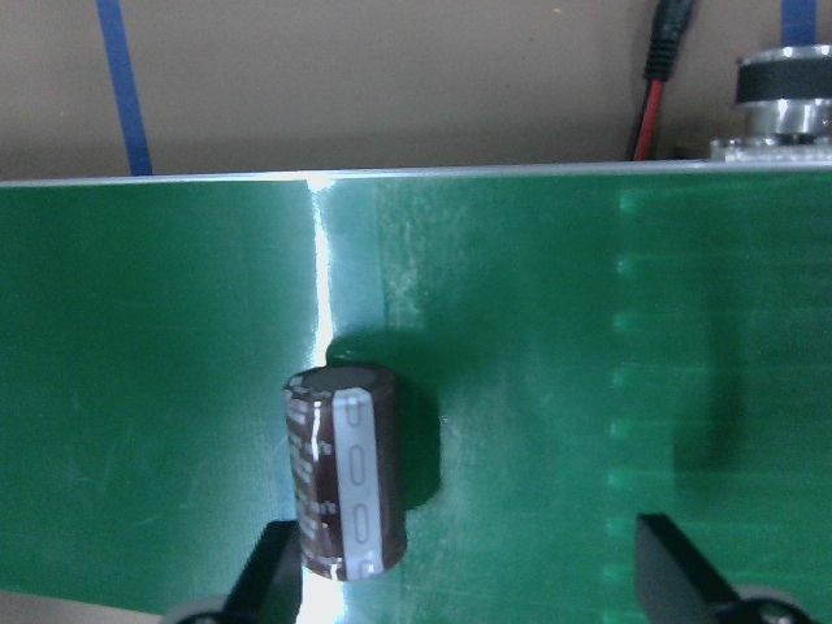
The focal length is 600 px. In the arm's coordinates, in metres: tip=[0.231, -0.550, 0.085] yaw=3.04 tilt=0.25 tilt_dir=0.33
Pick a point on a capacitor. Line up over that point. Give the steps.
Capacitor: pixel (342, 423)
Spot straight below the gripper: (473, 501)
Offset right in the picture ≈ -0.029 m
Offset up in the picture ≈ 0.032 m
Picture right, in the arm's axes = (cos(yaw), sin(yaw)) = (cos(3.04), sin(3.04)) = (-0.995, 0.101)
Picture up, in the arm's axes = (-sin(yaw), cos(yaw)) = (-0.101, -0.995)
Move = offset right * picture right + offset up * picture up = -0.029 * (-0.995, 0.101) + 0.032 * (-0.101, -0.995) = (0.026, -0.035) m
Goal = tip + move = (0.231, -0.550) + (0.026, -0.035) = (0.257, -0.585) m
Distance to move = sqrt(0.026^2 + (-0.035)^2) = 0.044 m
Lined up already (within 0.02 m)? 0.044 >= 0.02, so no
